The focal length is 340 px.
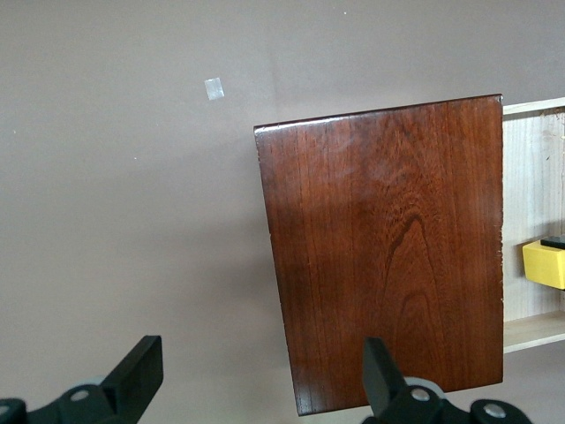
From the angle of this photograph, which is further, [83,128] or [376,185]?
[83,128]

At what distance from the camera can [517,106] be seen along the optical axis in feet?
1.28

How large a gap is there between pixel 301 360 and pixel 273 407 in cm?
32.2

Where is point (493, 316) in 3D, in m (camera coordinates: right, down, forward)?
(0.243, 0.118, 0.397)

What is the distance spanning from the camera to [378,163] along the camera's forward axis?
13.87 inches

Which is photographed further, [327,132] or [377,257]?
[377,257]

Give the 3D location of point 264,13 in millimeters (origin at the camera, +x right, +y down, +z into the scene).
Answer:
(-31, -303, 510)

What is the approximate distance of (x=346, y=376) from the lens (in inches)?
15.76

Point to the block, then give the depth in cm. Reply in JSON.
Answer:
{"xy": [543, 263], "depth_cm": 45.7}

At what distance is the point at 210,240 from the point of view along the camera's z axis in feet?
1.88

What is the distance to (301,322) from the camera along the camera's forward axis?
0.38m

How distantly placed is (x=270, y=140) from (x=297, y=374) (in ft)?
0.88

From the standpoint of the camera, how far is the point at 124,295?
58.5 cm

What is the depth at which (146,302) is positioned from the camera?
58.9 centimetres

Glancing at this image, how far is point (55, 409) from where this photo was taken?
10.1 cm

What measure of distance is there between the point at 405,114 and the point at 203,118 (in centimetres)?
31.8

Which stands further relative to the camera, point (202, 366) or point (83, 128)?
point (202, 366)

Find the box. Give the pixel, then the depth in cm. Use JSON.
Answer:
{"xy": [389, 248], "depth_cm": 37.2}

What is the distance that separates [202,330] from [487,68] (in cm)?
64.7
